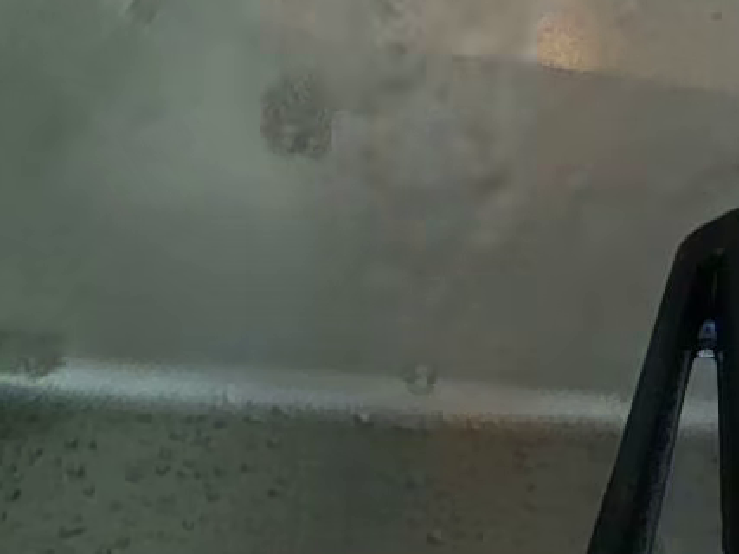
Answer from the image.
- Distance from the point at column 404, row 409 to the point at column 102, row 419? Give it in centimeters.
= 8.8
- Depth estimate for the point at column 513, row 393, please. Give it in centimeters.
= 36.6
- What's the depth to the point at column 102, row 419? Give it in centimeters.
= 35.8
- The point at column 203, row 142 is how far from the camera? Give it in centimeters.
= 34.2
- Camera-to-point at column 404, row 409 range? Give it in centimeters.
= 36.5
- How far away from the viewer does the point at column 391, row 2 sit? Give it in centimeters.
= 32.7
